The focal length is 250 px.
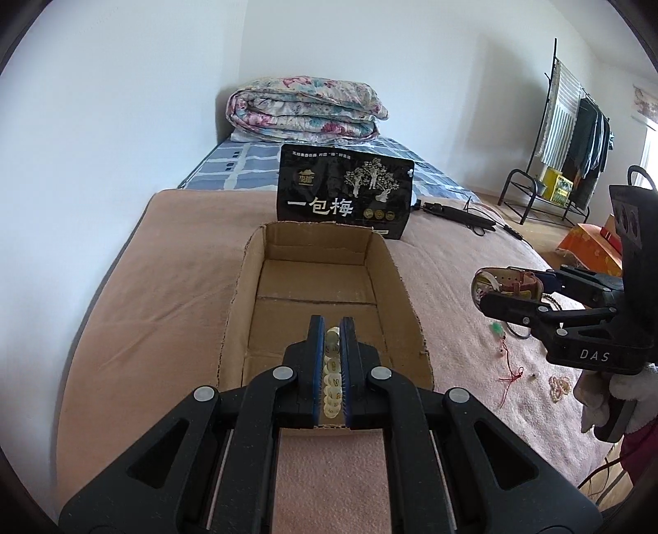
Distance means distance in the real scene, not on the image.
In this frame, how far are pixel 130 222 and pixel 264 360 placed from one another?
0.39 metres

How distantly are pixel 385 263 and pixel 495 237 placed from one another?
44.2 centimetres

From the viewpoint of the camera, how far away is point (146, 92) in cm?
33.0

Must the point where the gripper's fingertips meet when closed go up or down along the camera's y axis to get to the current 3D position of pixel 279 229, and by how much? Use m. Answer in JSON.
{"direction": "up", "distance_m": 0.076}

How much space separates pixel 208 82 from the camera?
27.29 inches

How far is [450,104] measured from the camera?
1472 millimetres

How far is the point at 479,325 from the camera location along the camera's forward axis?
317 mm

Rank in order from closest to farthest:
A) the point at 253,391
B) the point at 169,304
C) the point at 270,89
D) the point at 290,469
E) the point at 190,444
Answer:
the point at 190,444 < the point at 253,391 < the point at 290,469 < the point at 169,304 < the point at 270,89

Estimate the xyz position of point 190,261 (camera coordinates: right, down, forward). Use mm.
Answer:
(-213, 2, 346)

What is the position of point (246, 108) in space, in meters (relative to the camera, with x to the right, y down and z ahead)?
(-0.362, -0.655, 0.917)

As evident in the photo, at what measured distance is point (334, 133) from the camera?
1.08 m

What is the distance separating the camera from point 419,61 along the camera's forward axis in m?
1.25

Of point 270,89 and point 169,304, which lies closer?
point 169,304

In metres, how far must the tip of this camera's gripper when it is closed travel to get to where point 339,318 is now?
0.18

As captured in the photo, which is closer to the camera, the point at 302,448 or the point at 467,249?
the point at 302,448

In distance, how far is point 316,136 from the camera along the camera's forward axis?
107.8 cm

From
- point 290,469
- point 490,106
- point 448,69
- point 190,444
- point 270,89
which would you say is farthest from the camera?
point 490,106

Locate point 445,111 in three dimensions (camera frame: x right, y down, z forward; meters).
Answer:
(0.851, -1.093, 1.512)

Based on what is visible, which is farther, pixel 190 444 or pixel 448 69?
pixel 448 69

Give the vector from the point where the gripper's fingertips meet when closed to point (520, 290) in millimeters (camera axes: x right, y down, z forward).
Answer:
(143, -11, 19)

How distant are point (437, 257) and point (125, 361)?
0.51 metres

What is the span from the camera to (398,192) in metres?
0.43

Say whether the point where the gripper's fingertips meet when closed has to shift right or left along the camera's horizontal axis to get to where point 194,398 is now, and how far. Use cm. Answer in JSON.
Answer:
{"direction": "left", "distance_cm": 4.0}

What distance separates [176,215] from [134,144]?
0.585 feet

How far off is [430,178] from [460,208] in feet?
1.12

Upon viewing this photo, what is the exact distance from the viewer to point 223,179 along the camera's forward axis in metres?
0.64

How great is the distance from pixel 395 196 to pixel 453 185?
0.63 m
